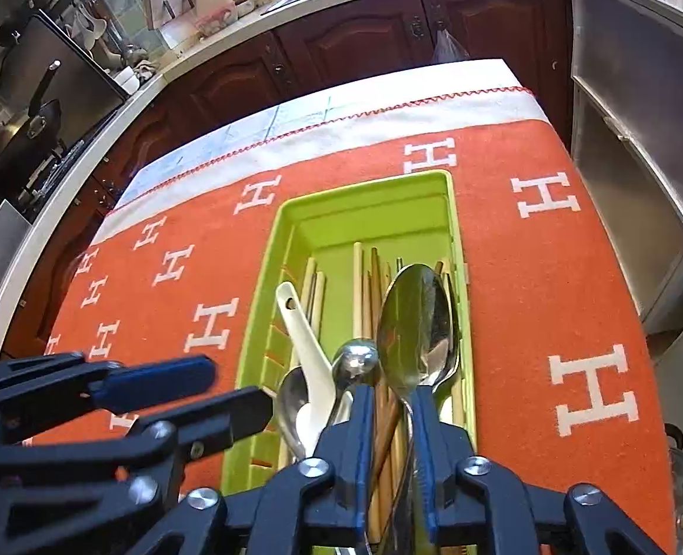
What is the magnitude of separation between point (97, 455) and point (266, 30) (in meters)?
1.121

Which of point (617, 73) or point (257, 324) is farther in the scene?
point (617, 73)

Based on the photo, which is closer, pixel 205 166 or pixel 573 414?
pixel 573 414

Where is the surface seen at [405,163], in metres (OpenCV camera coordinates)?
(0.062, -0.116, 0.348)

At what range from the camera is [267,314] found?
0.239m

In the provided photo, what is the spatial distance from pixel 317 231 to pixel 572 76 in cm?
101.8

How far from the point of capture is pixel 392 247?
279 mm

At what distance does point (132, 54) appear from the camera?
3.412 ft

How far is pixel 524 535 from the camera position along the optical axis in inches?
1.89

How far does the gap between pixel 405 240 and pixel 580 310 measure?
0.141 metres

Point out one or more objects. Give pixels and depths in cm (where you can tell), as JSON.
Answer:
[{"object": "pan", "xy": [30, 123]}, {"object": "green cutlery tray", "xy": [375, 199], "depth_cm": 26.8}, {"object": "orange cloth", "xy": [551, 271], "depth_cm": 21.9}]

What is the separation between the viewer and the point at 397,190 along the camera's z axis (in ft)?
0.851

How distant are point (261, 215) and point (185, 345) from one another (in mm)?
160

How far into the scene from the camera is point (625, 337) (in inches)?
6.75

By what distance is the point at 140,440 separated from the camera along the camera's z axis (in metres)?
0.086

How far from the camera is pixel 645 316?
2.064ft

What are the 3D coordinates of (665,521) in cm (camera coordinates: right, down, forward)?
(17.2, 13.2, 10.0)

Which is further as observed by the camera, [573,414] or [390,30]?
[390,30]
